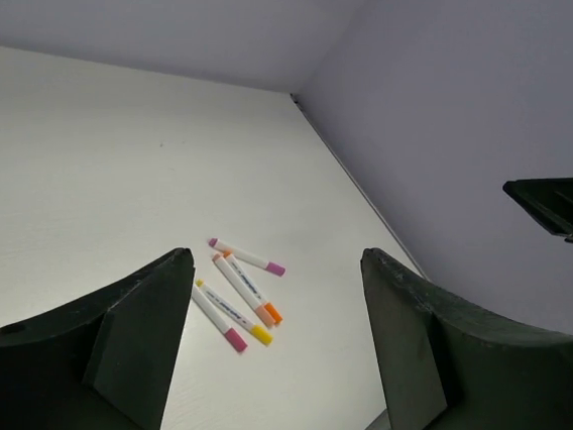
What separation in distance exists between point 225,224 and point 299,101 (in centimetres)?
60.1

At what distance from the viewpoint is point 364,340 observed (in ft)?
2.029

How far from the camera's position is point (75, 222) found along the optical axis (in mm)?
458

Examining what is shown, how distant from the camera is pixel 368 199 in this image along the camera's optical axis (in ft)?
3.016

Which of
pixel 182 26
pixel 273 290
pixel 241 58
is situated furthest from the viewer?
pixel 241 58

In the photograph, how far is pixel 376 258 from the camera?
0.419 ft

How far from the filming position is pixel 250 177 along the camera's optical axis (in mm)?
709

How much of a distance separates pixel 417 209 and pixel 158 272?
85.2cm

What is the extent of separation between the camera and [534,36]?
705 millimetres

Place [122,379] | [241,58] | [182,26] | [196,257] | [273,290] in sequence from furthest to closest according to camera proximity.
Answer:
[241,58]
[182,26]
[273,290]
[196,257]
[122,379]

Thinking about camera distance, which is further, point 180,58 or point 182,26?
point 180,58

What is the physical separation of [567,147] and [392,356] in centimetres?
77.6

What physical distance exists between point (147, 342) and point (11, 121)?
0.519 m

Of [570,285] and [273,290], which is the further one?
[570,285]

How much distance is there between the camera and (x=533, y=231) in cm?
75.1

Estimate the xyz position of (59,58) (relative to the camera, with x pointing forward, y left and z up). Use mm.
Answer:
(616, 358, 247)

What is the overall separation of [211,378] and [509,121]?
0.705 meters

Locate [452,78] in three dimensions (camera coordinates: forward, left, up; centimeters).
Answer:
(81.2, -34.6, 28.5)

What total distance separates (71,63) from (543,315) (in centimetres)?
96.2

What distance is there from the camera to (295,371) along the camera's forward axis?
20.01 inches

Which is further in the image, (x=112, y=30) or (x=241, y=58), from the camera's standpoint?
(x=241, y=58)

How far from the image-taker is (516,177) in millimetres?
758

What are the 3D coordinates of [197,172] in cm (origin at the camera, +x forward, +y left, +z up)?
(63.4, 14.3, 6.9)
